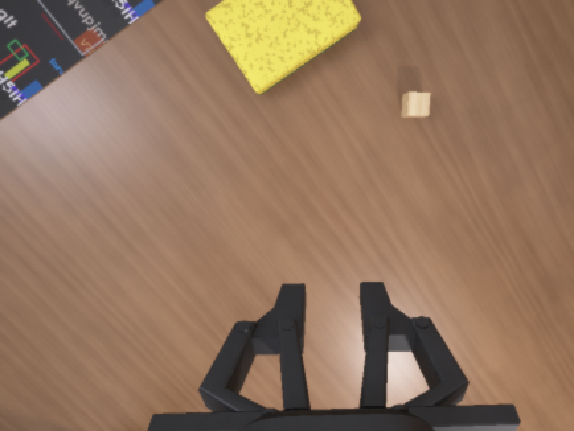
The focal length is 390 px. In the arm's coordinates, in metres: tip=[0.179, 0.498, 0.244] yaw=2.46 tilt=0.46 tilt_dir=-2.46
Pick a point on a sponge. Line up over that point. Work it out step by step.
Sponge: at (282, 27)
Where the gripper would land: (306, 201)
Error right in the image ≈ -0.015 m
Error up in the image ≈ 0.154 m
Image right, in the arm's axes = (cos(yaw), sin(yaw)) = (cos(2.46), sin(2.46)) = (-0.777, 0.630)
Image up, in the arm's axes = (-sin(yaw), cos(yaw)) = (-0.630, -0.777)
Move = error right × image right + error up × image up = -0.015 × (-0.777, 0.630) + 0.154 × (-0.630, -0.777) = (-0.085, -0.129) m
New position = tip + move = (0.179, 0.498) + (-0.085, -0.129) = (0.094, 0.369) m
Distance to move = √((-0.085)² + (-0.129)²) = 0.154 m
Lined up already (within 0.02 m)? 0.154 ≥ 0.02, so no
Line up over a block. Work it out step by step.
Block: at (415, 105)
Where the gripper would land: (306, 201)
Error right in the image ≈ 0.105 m
Error up in the image ≈ 0.091 m
Image right, in the arm's axes = (cos(yaw), sin(yaw)) = (cos(2.46), sin(2.46)) = (-0.777, 0.630)
Image up, in the arm's axes = (-sin(yaw), cos(yaw)) = (-0.630, -0.777)
Move = error right × image right + error up × image up = 0.105 × (-0.777, 0.630) + 0.091 × (-0.630, -0.777) = (-0.139, -0.005) m
New position = tip + move = (0.179, 0.498) + (-0.139, -0.005) = (0.040, 0.493) m
Distance to move = √((-0.139)² + (-0.005)²) = 0.139 m
Lined up already (within 0.02 m)? 0.139 ≥ 0.02, so no
